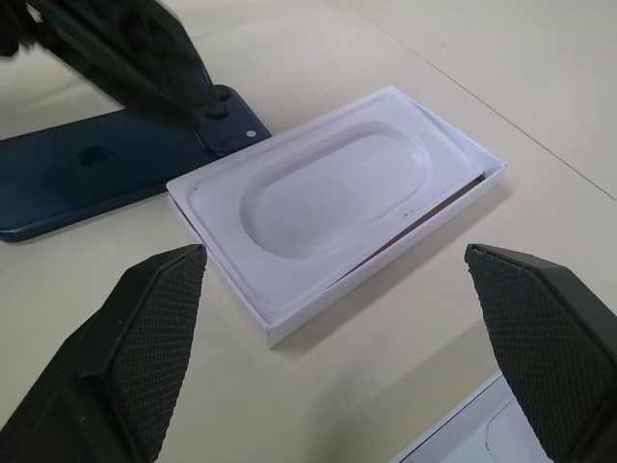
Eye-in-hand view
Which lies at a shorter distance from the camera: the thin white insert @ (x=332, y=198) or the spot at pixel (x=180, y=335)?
The spot at pixel (x=180, y=335), I think.
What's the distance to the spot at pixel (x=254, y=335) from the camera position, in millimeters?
About 163 mm from the camera.
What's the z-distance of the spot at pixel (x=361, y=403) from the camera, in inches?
The depth is 5.9 in.
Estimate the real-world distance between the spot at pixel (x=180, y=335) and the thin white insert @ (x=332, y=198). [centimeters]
About 14.3 cm apart.
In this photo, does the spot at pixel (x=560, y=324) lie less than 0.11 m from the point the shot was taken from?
yes
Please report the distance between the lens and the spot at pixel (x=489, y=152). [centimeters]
Close to 23.2 cm.
